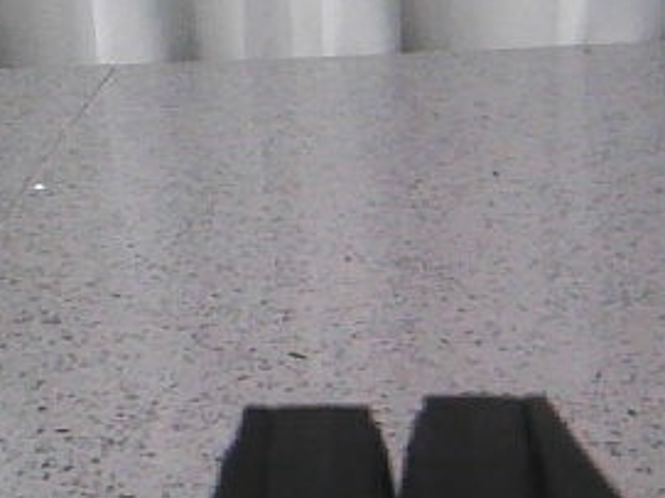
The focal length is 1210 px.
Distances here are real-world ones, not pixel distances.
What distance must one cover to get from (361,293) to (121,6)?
0.361 m

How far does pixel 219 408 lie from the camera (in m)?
0.344

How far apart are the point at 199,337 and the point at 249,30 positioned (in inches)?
14.92

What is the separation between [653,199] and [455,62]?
236 millimetres

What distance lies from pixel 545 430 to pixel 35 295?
33.9 centimetres

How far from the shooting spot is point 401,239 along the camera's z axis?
447 mm

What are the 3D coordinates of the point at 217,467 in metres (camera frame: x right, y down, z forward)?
(-0.029, 0.055, 0.315)

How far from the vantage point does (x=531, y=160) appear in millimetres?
517

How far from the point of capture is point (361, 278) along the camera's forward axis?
41.7 centimetres

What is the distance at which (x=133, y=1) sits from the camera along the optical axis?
0.704 meters

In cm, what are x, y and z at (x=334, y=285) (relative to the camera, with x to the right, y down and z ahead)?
(0.1, 1.2, 41.2)

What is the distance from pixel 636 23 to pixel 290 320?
39.9 cm

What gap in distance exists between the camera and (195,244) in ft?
1.484

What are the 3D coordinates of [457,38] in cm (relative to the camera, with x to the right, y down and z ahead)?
(7.6, -12.8, 72.6)

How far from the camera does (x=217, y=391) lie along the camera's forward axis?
0.352 meters

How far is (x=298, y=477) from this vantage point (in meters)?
0.096

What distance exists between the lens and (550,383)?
346 millimetres
